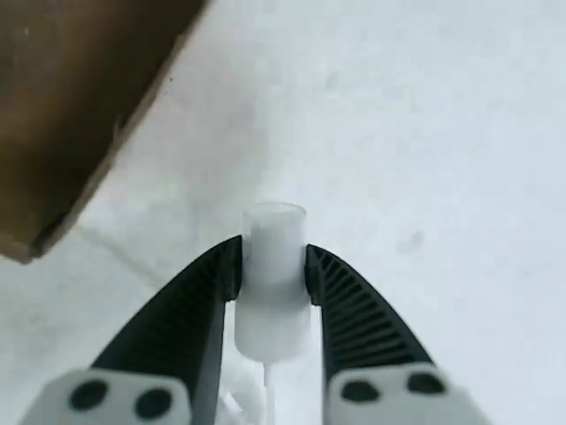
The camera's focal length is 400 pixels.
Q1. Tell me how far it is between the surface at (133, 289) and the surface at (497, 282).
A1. Approximately 0.162 m.

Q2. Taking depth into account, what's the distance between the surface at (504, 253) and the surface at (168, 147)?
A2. Approximately 0.155 m.

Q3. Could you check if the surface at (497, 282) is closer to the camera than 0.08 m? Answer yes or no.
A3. No.

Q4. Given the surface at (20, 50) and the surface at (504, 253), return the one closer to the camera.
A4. The surface at (20, 50).

